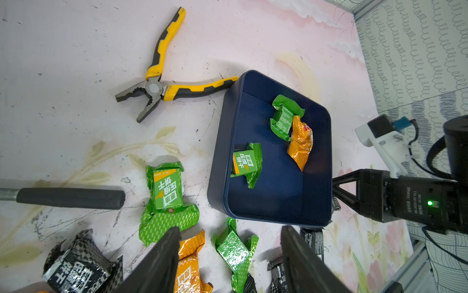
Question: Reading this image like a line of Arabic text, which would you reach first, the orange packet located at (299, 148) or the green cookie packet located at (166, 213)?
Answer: the orange packet

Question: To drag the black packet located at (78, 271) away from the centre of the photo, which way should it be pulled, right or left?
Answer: left

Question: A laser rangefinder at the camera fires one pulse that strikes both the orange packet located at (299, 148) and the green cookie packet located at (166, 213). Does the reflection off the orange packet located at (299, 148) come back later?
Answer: yes

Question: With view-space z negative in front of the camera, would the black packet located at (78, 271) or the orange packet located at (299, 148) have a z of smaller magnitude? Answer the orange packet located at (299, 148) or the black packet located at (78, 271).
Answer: the black packet

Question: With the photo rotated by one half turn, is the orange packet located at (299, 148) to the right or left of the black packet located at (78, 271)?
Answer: left

